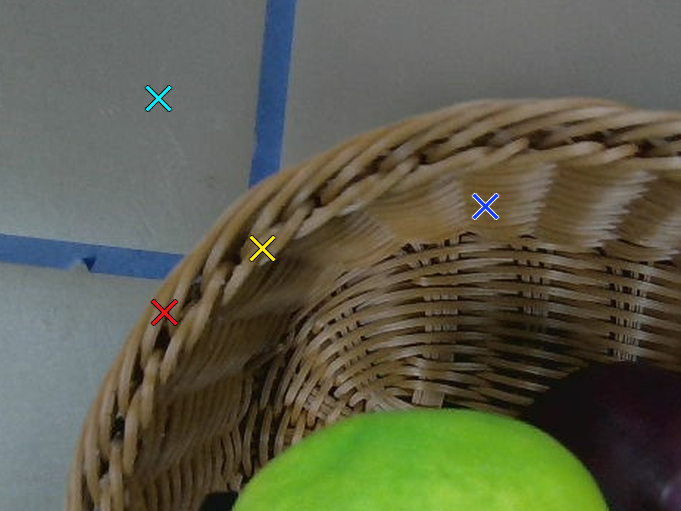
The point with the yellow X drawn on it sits 171 millimeters from the camera.
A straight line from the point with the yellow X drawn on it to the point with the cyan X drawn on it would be 92 millimeters long.
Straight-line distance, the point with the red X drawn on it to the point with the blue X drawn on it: 100 millimeters.
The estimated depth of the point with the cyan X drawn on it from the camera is 235 millimeters.
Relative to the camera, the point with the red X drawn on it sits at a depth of 172 millimeters.
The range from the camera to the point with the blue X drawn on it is 208 millimeters.
